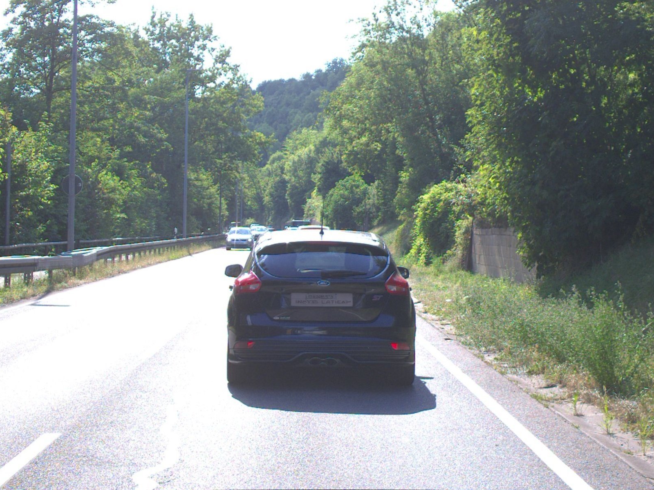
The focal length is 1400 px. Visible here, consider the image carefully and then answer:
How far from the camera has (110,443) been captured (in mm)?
9617

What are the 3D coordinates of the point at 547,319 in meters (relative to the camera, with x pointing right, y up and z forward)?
(2.30, -0.78, 14.66)

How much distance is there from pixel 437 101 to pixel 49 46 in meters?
17.9

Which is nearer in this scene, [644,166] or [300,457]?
[300,457]

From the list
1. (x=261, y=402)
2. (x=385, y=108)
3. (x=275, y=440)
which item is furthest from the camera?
(x=385, y=108)

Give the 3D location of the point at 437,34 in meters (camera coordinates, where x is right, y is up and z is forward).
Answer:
(4.99, 9.46, 63.42)

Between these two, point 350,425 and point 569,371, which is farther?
point 569,371

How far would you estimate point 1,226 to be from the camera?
3945 centimetres

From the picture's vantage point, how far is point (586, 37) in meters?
22.6

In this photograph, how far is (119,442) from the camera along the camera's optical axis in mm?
9565

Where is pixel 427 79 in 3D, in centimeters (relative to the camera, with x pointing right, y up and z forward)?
(473, 774, 6592)

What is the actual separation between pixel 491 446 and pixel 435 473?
1.25 metres

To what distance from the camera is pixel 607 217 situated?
77.1ft

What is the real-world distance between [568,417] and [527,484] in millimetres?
2992

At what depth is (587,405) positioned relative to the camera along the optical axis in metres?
11.9

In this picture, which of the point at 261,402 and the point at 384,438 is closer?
the point at 384,438

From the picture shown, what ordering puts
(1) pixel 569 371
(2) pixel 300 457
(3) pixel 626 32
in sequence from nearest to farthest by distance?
(2) pixel 300 457 < (1) pixel 569 371 < (3) pixel 626 32

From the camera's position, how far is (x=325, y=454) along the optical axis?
9.24 m

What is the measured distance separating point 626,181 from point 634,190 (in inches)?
8.4

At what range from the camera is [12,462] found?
8834 mm

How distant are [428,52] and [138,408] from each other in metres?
53.6

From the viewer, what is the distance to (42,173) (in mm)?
44826

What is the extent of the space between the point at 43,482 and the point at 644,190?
54.3ft
